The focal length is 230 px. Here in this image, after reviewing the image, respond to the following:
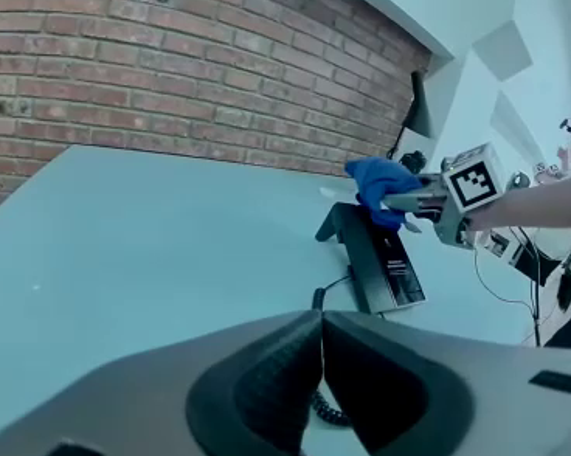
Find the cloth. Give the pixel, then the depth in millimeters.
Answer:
(377, 183), 343 millimeters

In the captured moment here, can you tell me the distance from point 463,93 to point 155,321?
46.92 inches

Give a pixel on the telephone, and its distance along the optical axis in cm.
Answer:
[384, 261], 35.6 cm

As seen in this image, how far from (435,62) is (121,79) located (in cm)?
118.3

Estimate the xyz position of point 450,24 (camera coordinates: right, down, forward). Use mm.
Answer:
(607, -765, 548)

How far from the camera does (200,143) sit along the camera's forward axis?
27.04 inches

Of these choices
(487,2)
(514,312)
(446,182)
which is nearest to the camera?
(446,182)

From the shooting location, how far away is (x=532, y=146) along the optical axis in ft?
4.715

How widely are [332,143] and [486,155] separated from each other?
2.204 feet

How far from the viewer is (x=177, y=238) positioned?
37.2 centimetres

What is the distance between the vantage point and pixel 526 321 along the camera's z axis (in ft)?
1.187

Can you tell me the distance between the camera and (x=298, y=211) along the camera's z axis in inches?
22.06

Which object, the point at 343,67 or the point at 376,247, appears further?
the point at 343,67

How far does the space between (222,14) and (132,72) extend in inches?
11.52

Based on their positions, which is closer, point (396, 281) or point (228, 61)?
point (396, 281)

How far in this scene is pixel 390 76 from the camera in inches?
29.88

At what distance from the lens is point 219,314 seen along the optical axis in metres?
0.276

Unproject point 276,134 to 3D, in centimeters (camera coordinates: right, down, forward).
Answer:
(-3.4, -31.5, 75.4)

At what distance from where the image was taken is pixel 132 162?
56.4cm
